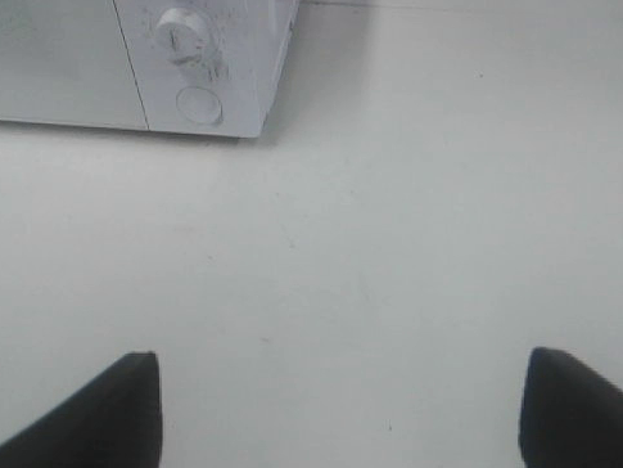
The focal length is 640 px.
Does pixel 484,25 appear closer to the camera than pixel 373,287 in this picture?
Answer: no
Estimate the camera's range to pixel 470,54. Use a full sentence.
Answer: Relative to the camera, pixel 470,54 sits at a depth of 63.3 centimeters.
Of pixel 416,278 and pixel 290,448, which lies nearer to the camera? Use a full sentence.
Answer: The nearer to the camera, of pixel 416,278 and pixel 290,448, is pixel 290,448.
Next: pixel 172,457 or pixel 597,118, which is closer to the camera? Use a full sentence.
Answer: In this photo, of pixel 172,457 and pixel 597,118, the one closer to the camera is pixel 172,457.
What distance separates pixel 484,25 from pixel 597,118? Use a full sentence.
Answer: The 3D distance between pixel 484,25 and pixel 597,118 comes to 17.3 centimeters.
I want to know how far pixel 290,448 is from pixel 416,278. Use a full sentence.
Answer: A string stretched from pixel 290,448 to pixel 416,278 would measure 14.7 centimeters.
